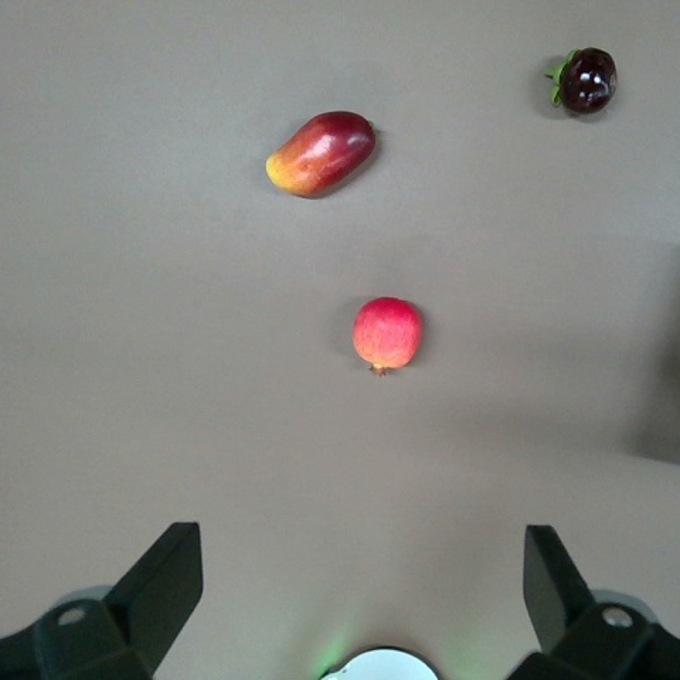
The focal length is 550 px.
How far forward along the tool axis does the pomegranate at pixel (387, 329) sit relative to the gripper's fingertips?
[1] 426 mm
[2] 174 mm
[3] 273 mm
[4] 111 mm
1

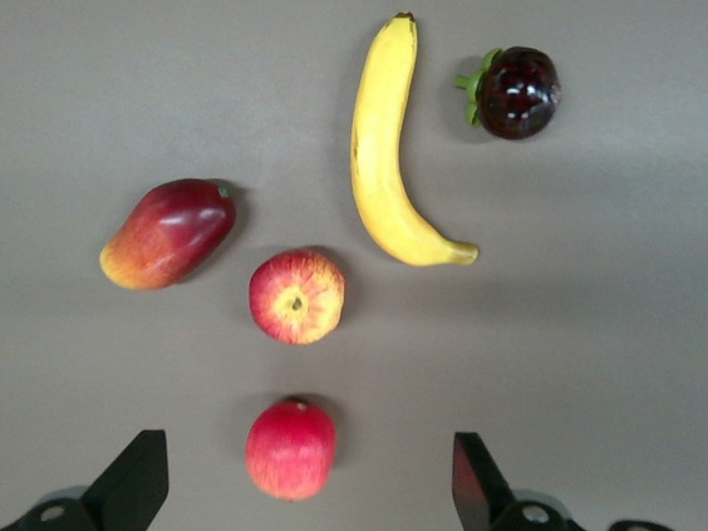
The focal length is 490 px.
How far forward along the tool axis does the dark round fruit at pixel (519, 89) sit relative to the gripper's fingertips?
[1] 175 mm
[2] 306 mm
1

